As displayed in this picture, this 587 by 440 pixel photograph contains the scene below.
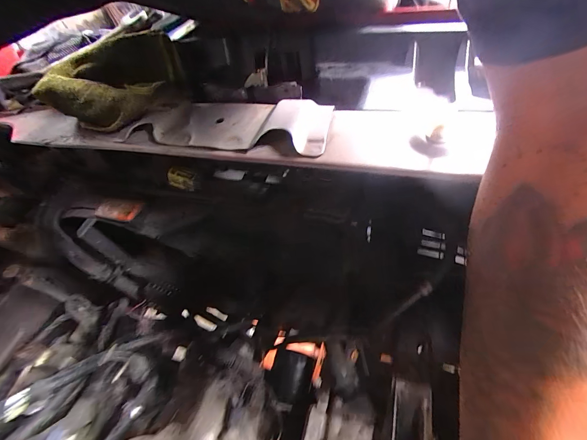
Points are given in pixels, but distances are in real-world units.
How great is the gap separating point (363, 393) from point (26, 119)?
20.78 inches

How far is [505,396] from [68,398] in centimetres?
43.1

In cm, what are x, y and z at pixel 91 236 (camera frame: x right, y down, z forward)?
(-25.6, 2.1, 36.7)

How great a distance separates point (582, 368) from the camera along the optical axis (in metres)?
0.090

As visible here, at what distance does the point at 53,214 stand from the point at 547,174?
1.490 ft

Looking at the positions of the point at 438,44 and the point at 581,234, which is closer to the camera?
the point at 581,234

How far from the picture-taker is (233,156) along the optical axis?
0.221 m

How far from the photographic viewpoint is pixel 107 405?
0.356 m

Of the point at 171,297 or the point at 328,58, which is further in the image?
the point at 171,297

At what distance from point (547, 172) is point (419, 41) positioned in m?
0.223

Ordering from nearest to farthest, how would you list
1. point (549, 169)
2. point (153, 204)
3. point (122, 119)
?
point (549, 169), point (122, 119), point (153, 204)

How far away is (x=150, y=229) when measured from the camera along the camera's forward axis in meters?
0.369

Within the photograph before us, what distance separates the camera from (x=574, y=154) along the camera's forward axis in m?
0.103

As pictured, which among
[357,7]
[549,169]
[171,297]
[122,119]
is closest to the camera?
[549,169]

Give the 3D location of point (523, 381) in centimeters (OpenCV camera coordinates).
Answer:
(7.9, 5.5, 10.0)

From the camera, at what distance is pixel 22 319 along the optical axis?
0.553 metres

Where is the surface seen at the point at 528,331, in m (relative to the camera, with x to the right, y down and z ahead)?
(0.083, 0.040, 0.103)

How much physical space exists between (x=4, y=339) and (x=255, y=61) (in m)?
0.639

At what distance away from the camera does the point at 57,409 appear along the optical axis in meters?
0.322

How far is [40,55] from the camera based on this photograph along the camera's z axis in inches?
16.55

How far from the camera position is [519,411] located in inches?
3.87

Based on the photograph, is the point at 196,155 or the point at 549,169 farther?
the point at 196,155
